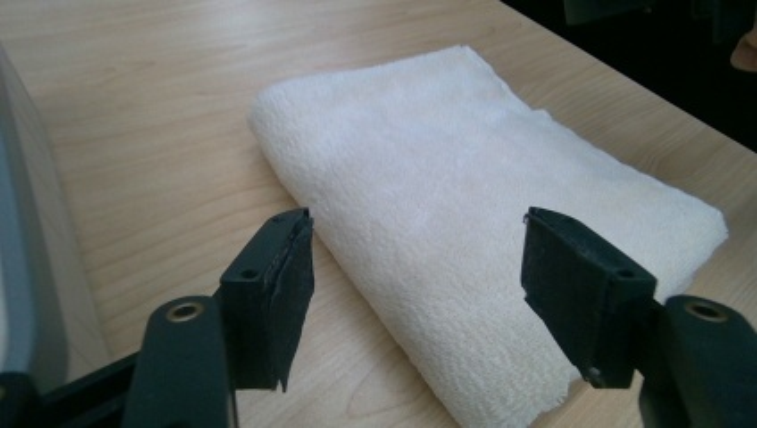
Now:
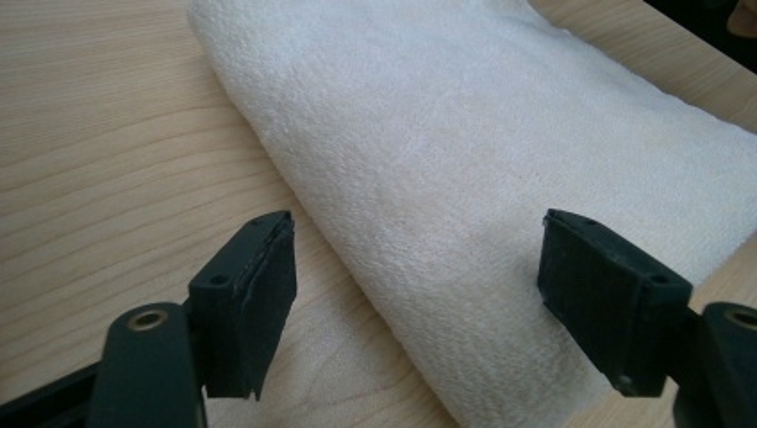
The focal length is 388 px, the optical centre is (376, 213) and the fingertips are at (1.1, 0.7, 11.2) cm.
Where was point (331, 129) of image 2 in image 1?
[360, 209]
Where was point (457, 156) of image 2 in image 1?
[453, 226]
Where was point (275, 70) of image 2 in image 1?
[317, 164]
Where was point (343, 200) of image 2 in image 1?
[371, 261]
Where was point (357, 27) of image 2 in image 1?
[376, 126]
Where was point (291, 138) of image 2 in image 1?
[331, 215]
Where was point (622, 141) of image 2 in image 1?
[583, 207]
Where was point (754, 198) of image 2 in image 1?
[686, 250]
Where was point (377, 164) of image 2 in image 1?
[395, 235]
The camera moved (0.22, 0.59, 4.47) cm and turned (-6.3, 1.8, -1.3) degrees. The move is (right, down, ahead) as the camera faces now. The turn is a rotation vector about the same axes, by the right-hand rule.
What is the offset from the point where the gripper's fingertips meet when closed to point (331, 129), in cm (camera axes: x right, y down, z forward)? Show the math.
In image 1: (360, 209)
Lens distortion: small
Without the rotation = (360, 209) rotated by (6.3, -1.8, 1.3) degrees = (348, 166)
Parallax in y = 166 − 129 = 37 px
Pixels from centre = 166 − 213 = -47 px
Depth = (focal length × move down − pixels from centre × move ahead) ÷ parallax = (388 × 0.59 − (-47) × 4.47) ÷ 37 = (228.92 − (-210.09)) ÷ 37 = 439.01 ÷ 37 = 11.9 cm
Right of the camera = (x − centre x) × depth ÷ focal length = (331 − 376) × 11.9 ÷ 388 = -1.4 cm
Down from the camera = (y − centre y) × depth ÷ focal length = (129 − 213) × 11.9 ÷ 388 = -2.6 cm
Offset = (right, down, depth) − fingertips = (-1.4, -2.6, 11.9) − (1.1, 0.7, 11.2) = (-2.5, -3.3, 0.7) cm
Would closing now pinch that exact spot? no
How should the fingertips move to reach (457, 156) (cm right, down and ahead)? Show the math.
In image 1: (453, 226)
Lens distortion: small
Without the rotation = (453, 226) rotated by (6.3, -1.8, 1.3) degrees = (441, 185)
Parallax in y = 185 − 156 = 29 px
Pixels from centre = 185 − 213 = -28 px
Depth = (focal length × move down − pixels from centre × move ahead) ÷ parallax = (388 × 0.59 − (-28) × 4.47) ÷ 29 = (228.92 − (-125.16)) ÷ 29 = 354.08 ÷ 29 = 12.2 cm
Right of the camera = (x − centre x) × depth ÷ focal length = (457 − 376) × 12.2 ÷ 388 = 2.5 cm
Down from the camera = (y − centre y) × depth ÷ focal length = (156 − 213) × 12.2 ÷ 388 = -1.8 cm
Offset = (right, down, depth) − fingertips = (2.5, -1.8, 12.2) − (1.1, 0.7, 11.2) = (1.4, -2.5, 1.0) cm
Would closing now pinch that exact spot? no
